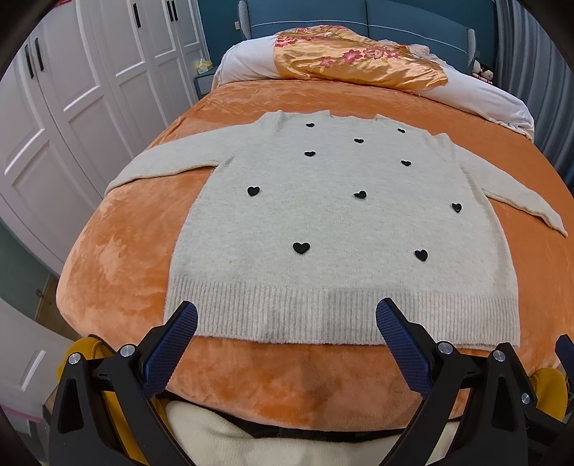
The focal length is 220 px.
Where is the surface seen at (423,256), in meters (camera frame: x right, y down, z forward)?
(0.159, 0.020, 0.226)

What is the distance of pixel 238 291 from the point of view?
225 mm

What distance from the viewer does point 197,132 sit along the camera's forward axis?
1.684 feet

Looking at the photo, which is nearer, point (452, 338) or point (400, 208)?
point (452, 338)

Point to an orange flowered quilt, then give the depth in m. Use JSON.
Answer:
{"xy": [359, 64], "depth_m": 0.636}

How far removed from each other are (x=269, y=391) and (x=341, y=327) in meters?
0.092

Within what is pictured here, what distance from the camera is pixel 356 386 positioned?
16.7 cm

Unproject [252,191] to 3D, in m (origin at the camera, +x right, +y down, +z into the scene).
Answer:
(-0.052, -0.071, 0.317)

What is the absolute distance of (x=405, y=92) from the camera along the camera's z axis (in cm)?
65.2

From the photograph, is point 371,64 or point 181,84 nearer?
point 371,64

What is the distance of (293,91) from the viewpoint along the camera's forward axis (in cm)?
66.0

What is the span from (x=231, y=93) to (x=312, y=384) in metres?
0.925

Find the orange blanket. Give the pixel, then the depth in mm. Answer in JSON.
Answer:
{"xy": [118, 272], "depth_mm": 263}

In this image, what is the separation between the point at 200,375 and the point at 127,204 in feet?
1.187

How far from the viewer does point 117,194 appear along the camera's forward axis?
0.392m

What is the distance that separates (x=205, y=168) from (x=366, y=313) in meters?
0.364

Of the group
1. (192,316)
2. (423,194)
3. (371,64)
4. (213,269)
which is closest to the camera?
(192,316)

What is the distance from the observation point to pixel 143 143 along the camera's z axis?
105.0 centimetres

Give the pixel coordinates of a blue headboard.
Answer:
(413, 17)

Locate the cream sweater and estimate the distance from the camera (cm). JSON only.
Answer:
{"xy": [337, 215], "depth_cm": 27.6}

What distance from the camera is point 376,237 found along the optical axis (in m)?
0.250
